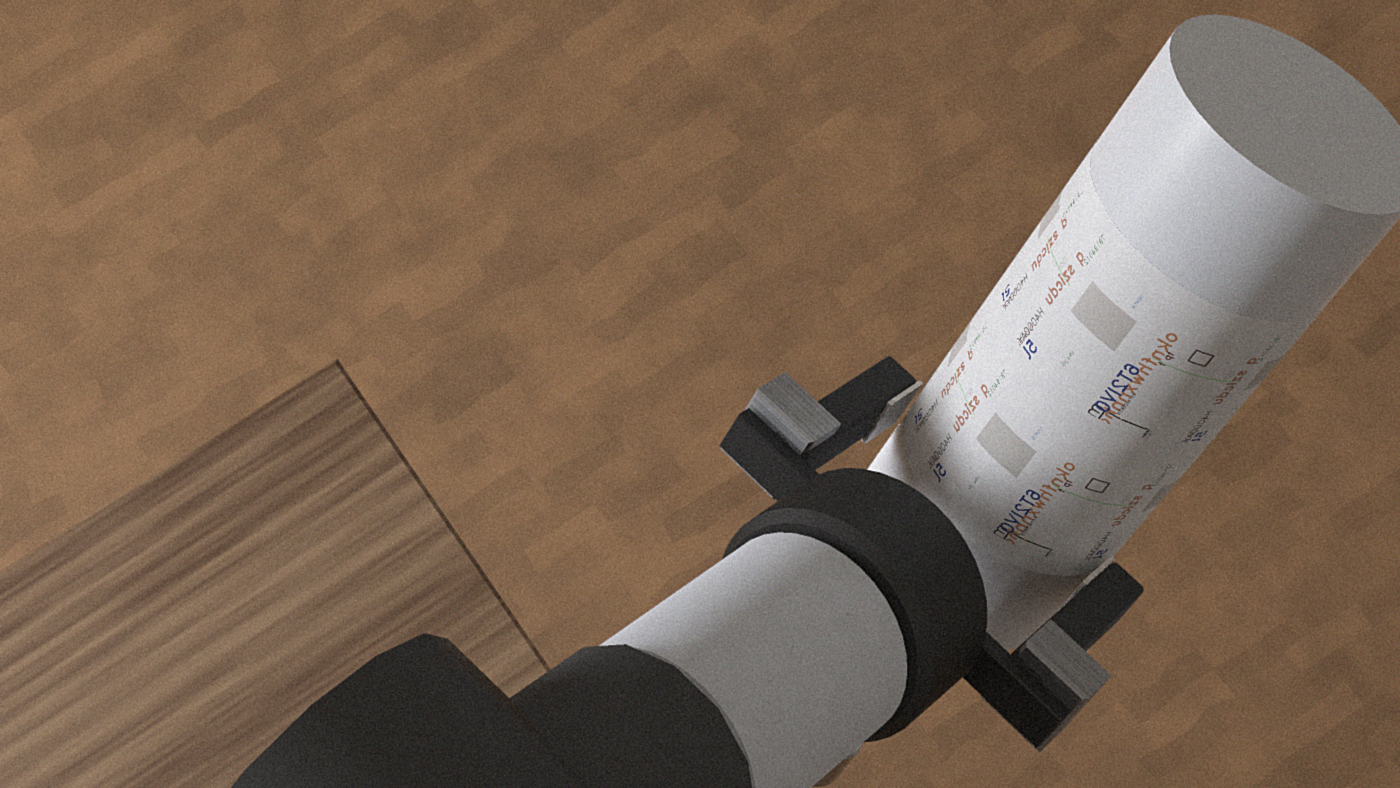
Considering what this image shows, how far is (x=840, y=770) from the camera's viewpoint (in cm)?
75.3

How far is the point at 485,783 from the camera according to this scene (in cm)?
45.8

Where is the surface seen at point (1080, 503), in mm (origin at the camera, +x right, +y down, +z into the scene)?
(108, 31, 620)

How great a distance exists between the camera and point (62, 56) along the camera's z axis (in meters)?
2.050

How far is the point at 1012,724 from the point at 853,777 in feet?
4.036

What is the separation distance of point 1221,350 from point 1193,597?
1.327 m

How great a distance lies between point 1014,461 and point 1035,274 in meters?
0.054

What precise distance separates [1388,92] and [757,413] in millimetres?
1556

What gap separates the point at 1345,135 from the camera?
573 mm

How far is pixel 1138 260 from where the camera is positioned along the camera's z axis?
0.571m

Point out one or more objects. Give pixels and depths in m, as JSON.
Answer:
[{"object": "bottle", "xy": [1147, 308], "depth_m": 0.575}]

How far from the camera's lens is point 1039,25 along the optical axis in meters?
2.053

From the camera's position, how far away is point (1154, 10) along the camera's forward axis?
205.8 cm

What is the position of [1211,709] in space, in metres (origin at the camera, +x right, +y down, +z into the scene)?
(0.427, 0.263, 1.830)

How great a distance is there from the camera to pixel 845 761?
748mm

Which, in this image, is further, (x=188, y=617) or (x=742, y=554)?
(x=188, y=617)

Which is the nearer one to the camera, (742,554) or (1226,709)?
(742,554)

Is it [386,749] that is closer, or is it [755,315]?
[386,749]
